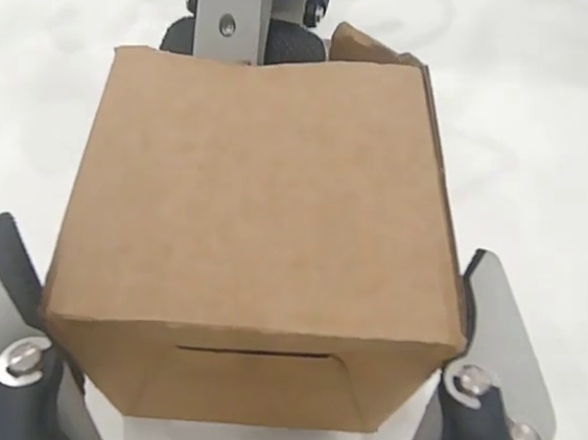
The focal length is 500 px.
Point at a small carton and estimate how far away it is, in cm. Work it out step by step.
Location: (255, 198)
Edges: (60, 227), (455, 254)
Size in pixels = sqrt((455 - 60)**2 + (254 - 227)**2) = 396 px
Real size ~ 7.7 cm
Depth = focal length * real size / size in pixels = 500 * 7.7 / 396 = 9.7 cm
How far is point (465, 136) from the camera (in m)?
0.23
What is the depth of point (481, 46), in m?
0.26
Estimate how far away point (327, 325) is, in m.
0.09
